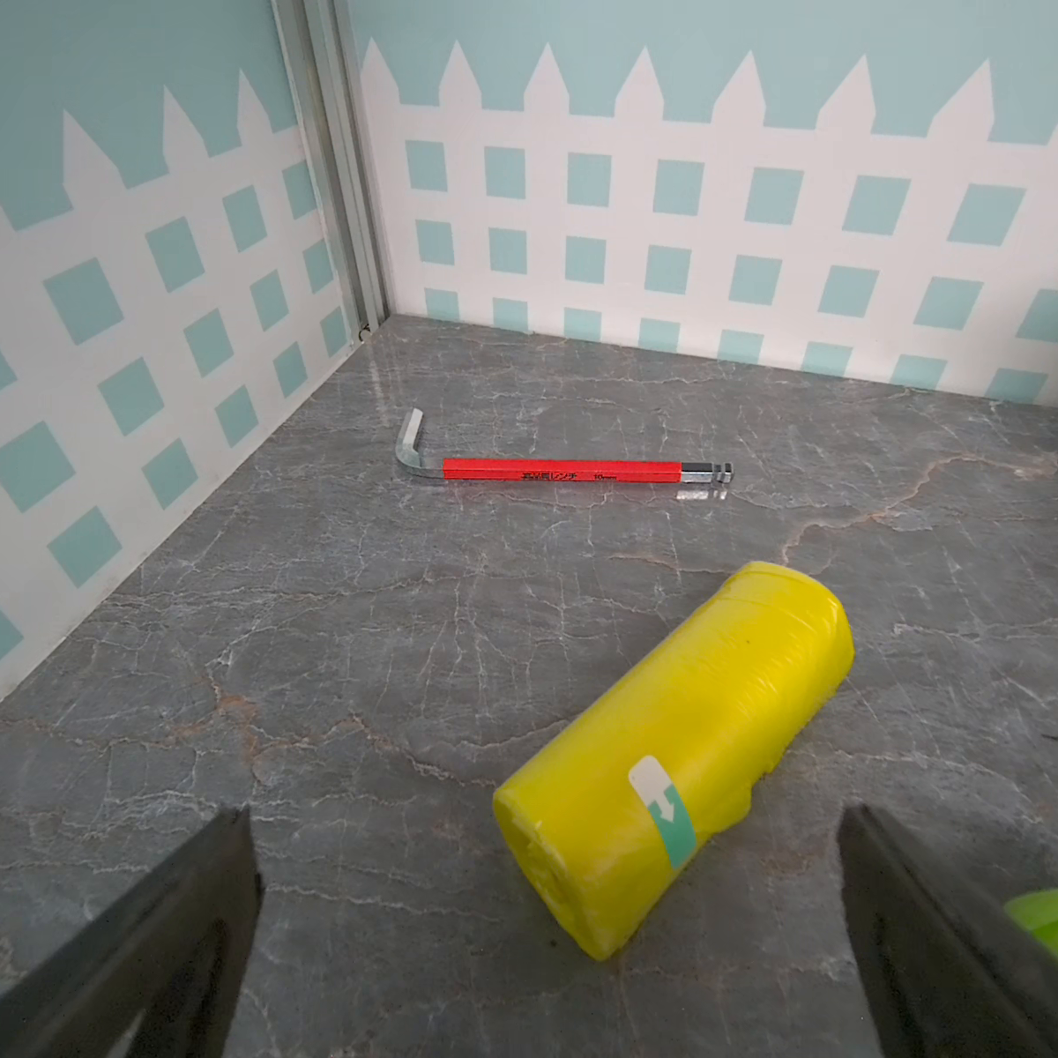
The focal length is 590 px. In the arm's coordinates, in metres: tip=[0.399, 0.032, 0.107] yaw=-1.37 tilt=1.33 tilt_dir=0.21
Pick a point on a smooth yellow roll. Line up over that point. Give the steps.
Smooth yellow roll: at (640, 780)
Going straight down, the gripper lands at: (543, 1013)
Gap right in the picture ≈ 0.027 m
Gap up in the picture ≈ 0.038 m
Picture right, in the arm's axes = (cos(yaw), sin(yaw)) = (cos(-1.37), sin(-1.37)) = (0.199, -0.980)
Picture up, in the arm's axes = (-sin(yaw), cos(yaw)) = (0.980, 0.199)
Move = gap right * picture right + gap up * picture up = 0.027 * (0.199, -0.980) + 0.038 * (0.980, 0.199) = (0.043, -0.019) m
Goal = tip + move = (0.399, 0.032) + (0.043, -0.019) = (0.442, 0.013) m
Distance to move = sqrt(0.043^2 + (-0.019)^2) = 0.047 m
Lined up before the move (within 0.02 m)? 0.047 >= 0.02, so no
